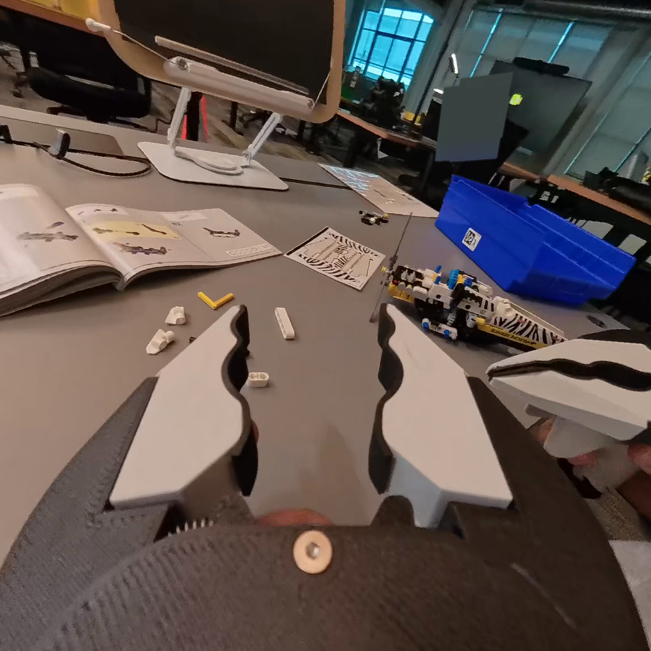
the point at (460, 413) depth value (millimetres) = 79
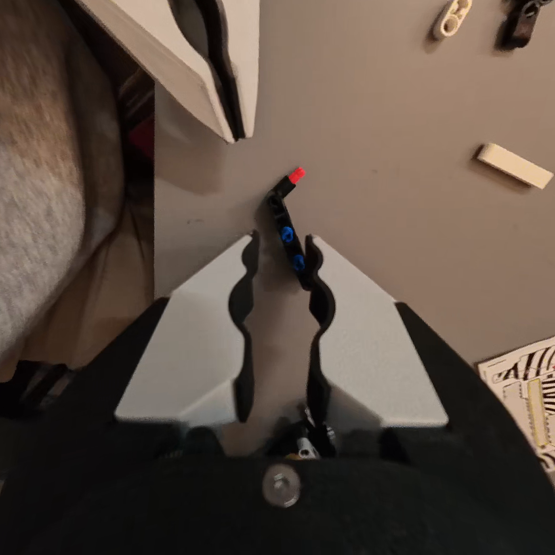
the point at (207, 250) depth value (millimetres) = 179
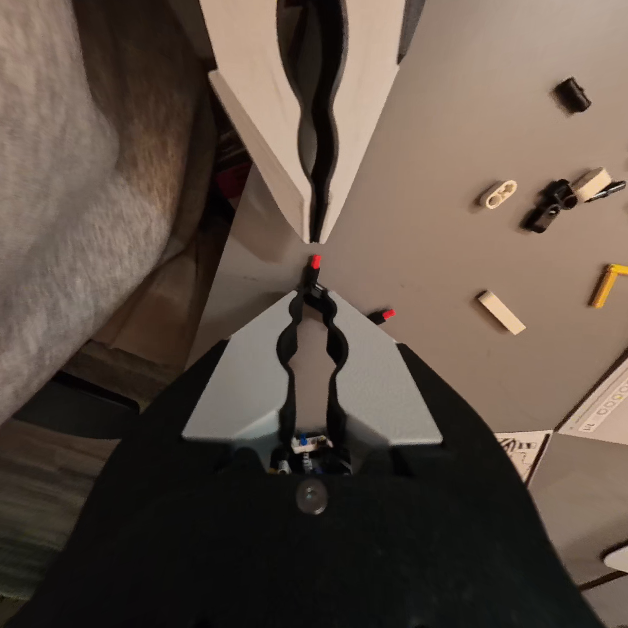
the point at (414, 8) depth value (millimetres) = 77
